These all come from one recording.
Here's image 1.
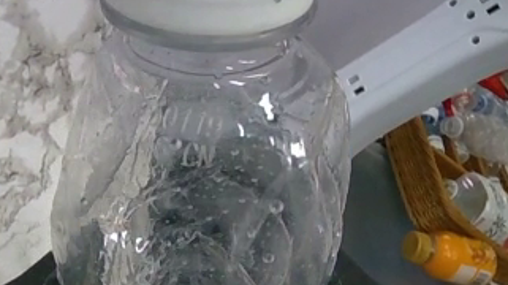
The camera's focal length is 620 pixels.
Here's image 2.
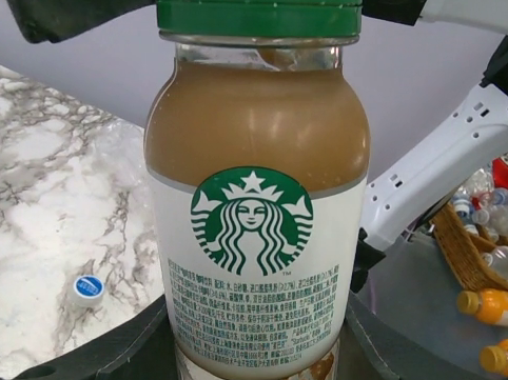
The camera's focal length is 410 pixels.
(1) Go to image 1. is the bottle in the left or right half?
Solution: right
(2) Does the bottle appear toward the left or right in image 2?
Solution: right
